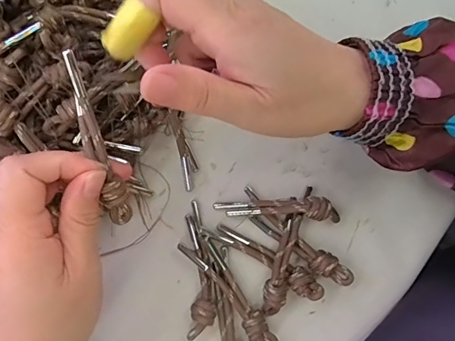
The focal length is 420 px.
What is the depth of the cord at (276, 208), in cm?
28.8
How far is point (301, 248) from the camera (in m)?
0.275
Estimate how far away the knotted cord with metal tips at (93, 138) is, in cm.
22.2
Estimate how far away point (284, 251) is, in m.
0.275
